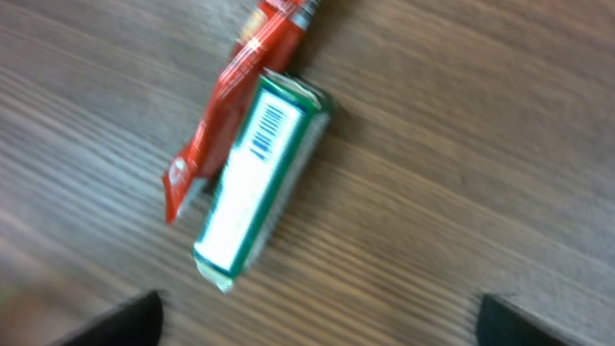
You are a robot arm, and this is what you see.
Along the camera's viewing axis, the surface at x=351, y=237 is 183 mm out.
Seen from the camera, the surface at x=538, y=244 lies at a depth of 161 mm.
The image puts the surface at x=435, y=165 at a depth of 164 mm.
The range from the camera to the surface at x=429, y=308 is 182 mm.
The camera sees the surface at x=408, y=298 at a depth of 184 mm.
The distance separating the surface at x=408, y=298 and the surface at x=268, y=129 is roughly 113 mm.
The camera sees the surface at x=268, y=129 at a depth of 145 mm.
